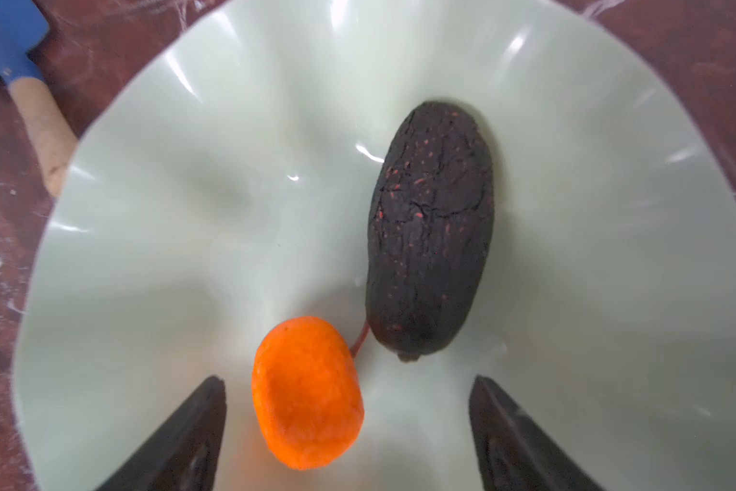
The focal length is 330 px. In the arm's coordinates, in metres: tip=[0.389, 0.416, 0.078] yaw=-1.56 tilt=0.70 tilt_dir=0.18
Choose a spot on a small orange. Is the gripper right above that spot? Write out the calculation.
Small orange: at (303, 383)
Going straight down, the gripper lands at: (349, 372)
Gap right in the image ≈ -0.015 m
Gap up in the image ≈ -0.003 m
Image right, in the arm's axes = (cos(yaw), sin(yaw)) = (cos(-1.56), sin(-1.56)) = (0.011, -1.000)
Image up, in the arm's axes = (-sin(yaw), cos(yaw)) = (1.000, 0.011)
Move = gap right × image right + gap up × image up = -0.015 × (0.011, -1.000) + (-0.003) × (1.000, 0.011) = (-0.003, 0.015) m
Target = tip + move = (0.389, 0.416) + (-0.003, 0.015) = (0.386, 0.431) m
Length of the move = √((-0.003)² + 0.015²) = 0.015 m
Lined up (within 0.02 m)? 0.015 < 0.02, so yes
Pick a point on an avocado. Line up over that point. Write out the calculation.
Avocado: at (431, 211)
Going straight down, the gripper lands at: (349, 372)
Gap right in the image ≈ 0.031 m
Gap up in the image ≈ 0.051 m
Image right, in the arm's axes = (cos(yaw), sin(yaw)) = (cos(-1.56), sin(-1.56)) = (0.011, -1.000)
Image up, in the arm's axes = (-sin(yaw), cos(yaw)) = (1.000, 0.011)
Move = gap right × image right + gap up × image up = 0.031 × (0.011, -1.000) + 0.051 × (1.000, 0.011) = (0.051, -0.030) m
Target = tip + move = (0.389, 0.416) + (0.051, -0.030) = (0.440, 0.386) m
Length of the move = √(0.051² + (-0.030)²) = 0.059 m
Lined up already (within 0.02 m)? 0.059 ≥ 0.02, so no
